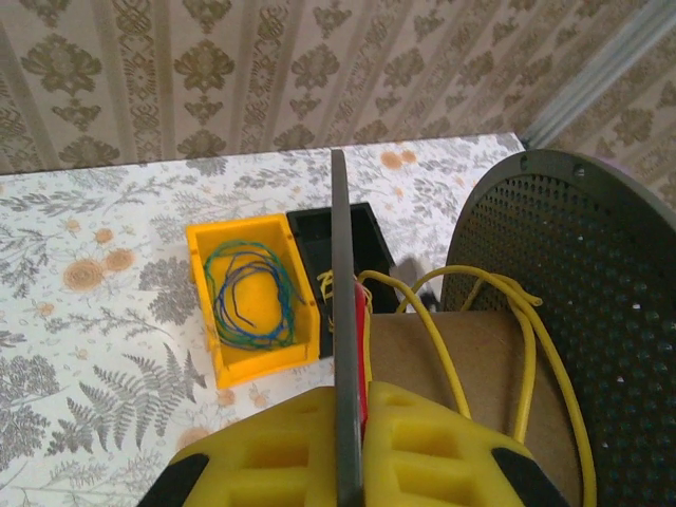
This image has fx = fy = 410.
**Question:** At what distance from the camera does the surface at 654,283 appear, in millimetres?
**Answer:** Looks like 94 mm.

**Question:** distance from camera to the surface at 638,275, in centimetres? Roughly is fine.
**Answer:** 10 cm from the camera.

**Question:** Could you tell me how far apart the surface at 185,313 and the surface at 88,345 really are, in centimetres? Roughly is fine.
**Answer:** 11 cm or so.

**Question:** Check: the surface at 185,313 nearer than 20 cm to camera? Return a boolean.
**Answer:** False

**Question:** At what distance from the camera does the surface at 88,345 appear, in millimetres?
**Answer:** Looks like 448 mm.

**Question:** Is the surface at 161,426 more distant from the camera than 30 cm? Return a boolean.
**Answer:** True

